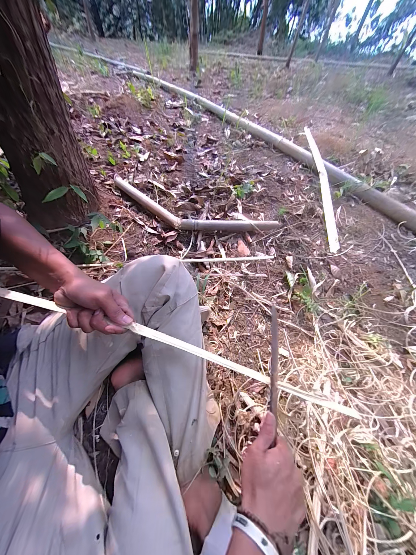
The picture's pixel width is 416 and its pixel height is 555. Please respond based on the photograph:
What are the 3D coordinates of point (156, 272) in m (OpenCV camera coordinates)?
(-0.101, -0.009, 0.344)

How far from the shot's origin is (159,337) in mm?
296

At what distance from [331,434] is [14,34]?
1.10 meters

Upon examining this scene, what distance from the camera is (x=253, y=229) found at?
0.75 meters

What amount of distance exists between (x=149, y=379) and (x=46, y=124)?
0.72m

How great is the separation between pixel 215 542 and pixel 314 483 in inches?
8.48

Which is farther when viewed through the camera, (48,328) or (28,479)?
(48,328)

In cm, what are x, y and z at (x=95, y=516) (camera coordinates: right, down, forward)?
(-17.0, 36.0, 26.5)

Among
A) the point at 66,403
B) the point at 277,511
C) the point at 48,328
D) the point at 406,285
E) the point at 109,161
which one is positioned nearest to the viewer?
the point at 277,511

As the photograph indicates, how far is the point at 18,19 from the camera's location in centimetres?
38.8

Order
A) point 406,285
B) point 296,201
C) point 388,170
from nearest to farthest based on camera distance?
point 406,285 → point 296,201 → point 388,170

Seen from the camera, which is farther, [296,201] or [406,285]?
[296,201]

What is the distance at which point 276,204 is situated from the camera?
85.8 cm

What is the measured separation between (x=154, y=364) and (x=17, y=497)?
9.18 inches

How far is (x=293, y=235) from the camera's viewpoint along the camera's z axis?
755mm

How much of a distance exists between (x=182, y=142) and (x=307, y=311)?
55.00 inches

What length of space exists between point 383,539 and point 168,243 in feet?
2.76

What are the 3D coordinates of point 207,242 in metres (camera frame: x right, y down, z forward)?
(-0.002, -0.145, 0.731)

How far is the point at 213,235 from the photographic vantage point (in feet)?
2.43

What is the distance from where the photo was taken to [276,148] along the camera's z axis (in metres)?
1.24

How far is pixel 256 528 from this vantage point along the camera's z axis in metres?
0.22

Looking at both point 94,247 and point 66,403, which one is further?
point 94,247

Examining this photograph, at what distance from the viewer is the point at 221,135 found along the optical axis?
1.44 meters
